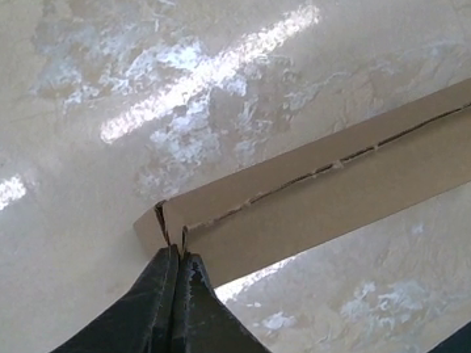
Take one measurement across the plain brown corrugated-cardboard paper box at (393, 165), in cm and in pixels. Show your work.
Actual size: about 3.5 cm
Edge pixels: (374, 117), (409, 205)
Size in the image = sqrt((409 - 374)^2 + (205 - 117)^2) = 95 px
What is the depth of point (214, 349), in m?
0.079
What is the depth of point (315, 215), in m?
0.172
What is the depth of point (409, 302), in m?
0.325
